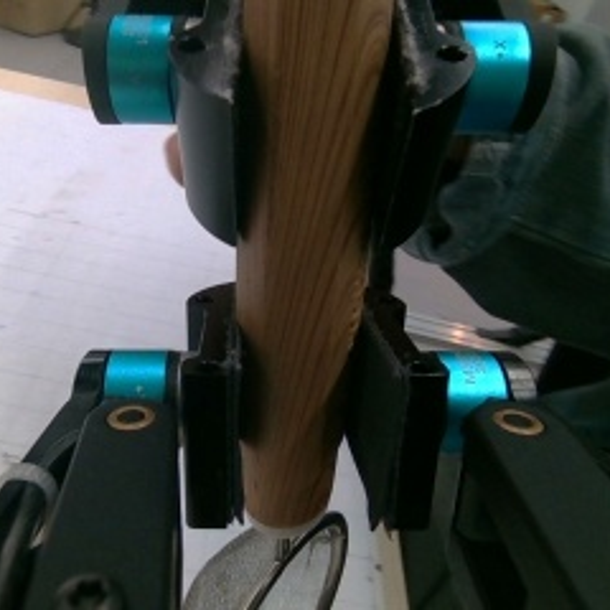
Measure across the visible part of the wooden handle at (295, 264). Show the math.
Actual size: about 2.0 cm
Opposite edges: (237, 263), (364, 267)
Size in the image = sqrt((364 - 237)^2 + (267 - 263)^2) = 127 px
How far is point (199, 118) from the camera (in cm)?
7.3
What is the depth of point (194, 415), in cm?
7.6
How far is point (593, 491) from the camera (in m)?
0.057
